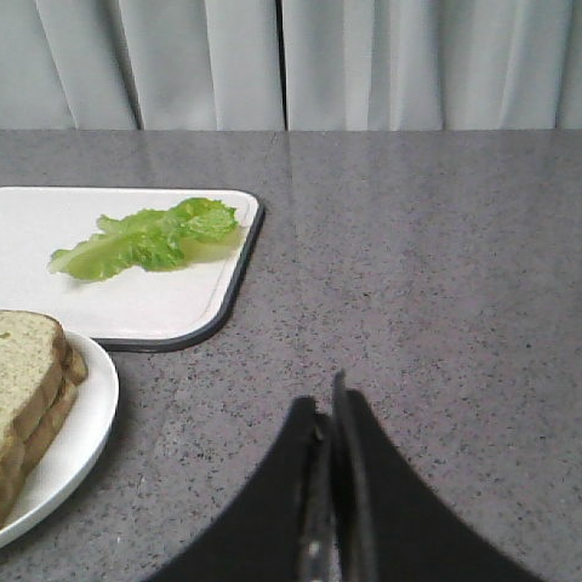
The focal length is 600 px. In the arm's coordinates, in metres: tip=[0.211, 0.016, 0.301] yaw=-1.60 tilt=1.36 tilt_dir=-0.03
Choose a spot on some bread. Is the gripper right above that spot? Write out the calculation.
Bread: at (9, 370)
Where the gripper would land: below the image
Offset right in the image ≈ -0.191 m
Offset up in the image ≈ 0.184 m
Image right, in the arm's axes = (cos(yaw), sin(yaw)) = (cos(-1.60), sin(-1.60)) = (-0.029, -1.000)
Image up, in the arm's axes = (-sin(yaw), cos(yaw)) = (1.000, -0.029)
Move = offset right · image right + offset up · image up = -0.191 · (-0.029, -1.000) + 0.184 · (1.000, -0.029) = (0.190, 0.186) m
New position = tip + move = (0.211, 0.016) + (0.190, 0.186) = (0.401, 0.202) m
Length of the move = √(0.190² + 0.186²) = 0.266 m
Lined up (within 0.02 m)? 0.266 ≥ 0.02, so no
